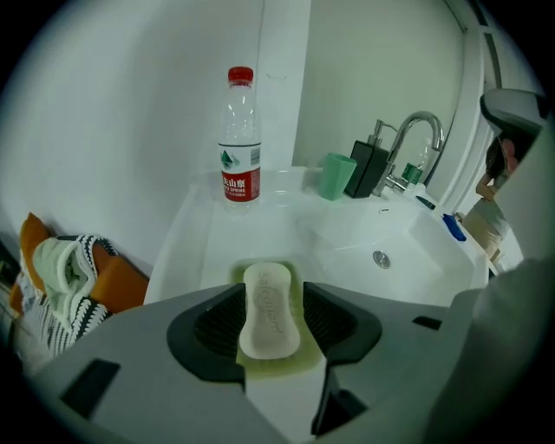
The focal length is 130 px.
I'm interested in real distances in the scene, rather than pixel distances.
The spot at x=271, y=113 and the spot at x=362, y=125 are 44.0 centimeters apart.
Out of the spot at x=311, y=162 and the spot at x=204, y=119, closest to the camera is the spot at x=204, y=119.
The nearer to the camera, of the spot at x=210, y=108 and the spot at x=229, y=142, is the spot at x=229, y=142.
